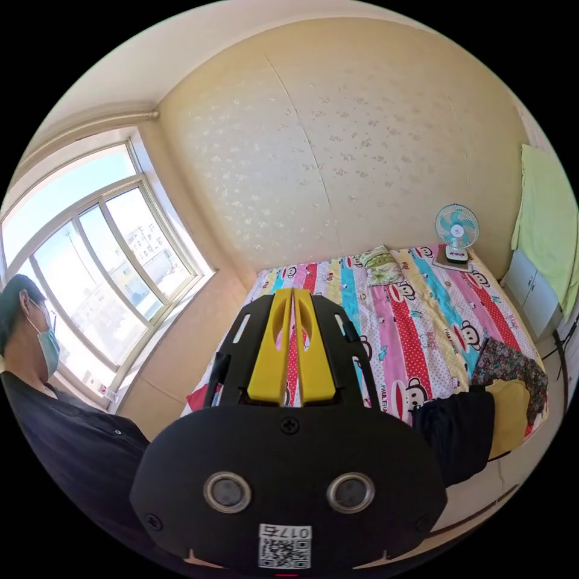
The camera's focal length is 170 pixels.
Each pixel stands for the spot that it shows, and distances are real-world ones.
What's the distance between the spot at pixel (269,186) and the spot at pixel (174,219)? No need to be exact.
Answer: They're about 106 centimetres apart.
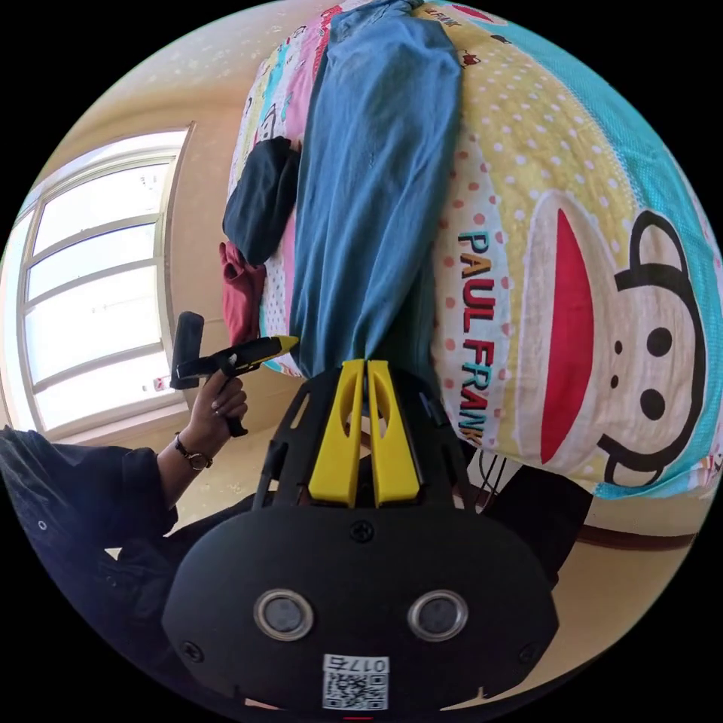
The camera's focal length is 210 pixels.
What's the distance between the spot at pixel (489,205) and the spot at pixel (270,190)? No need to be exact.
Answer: They're about 34 centimetres apart.
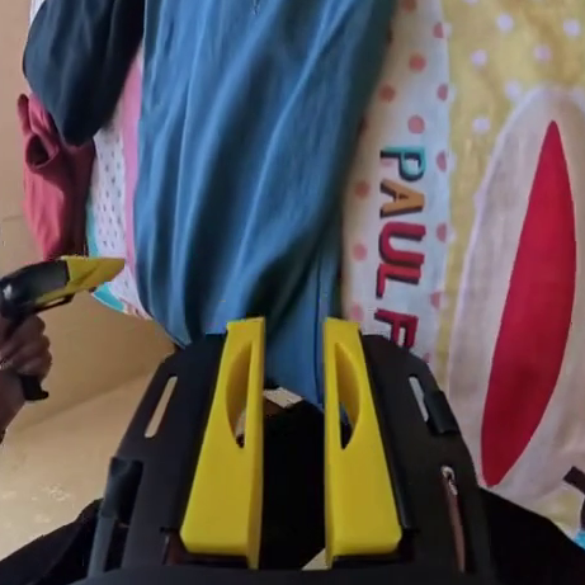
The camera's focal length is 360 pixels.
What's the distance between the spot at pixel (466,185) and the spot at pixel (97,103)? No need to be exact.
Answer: They're about 36 centimetres apart.
